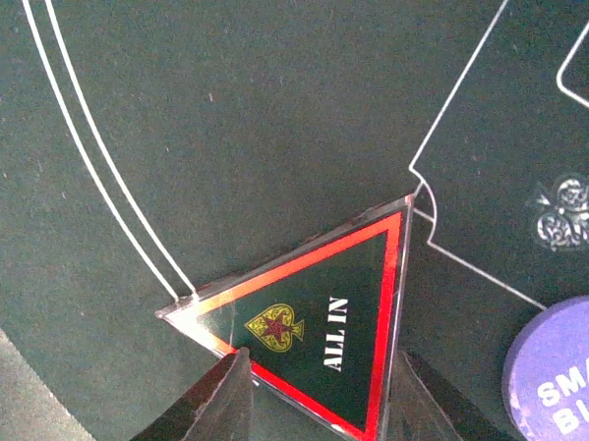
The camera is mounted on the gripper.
Q: How much up-down offset separates the red triangle at (x=315, y=334) from the TCP's approach line in the tool frame?
A: Up by 0.9 cm.
Q: Please report the left/right offset of the red triangle at (x=315, y=334) from the gripper.
A: Left by 0.2 cm.
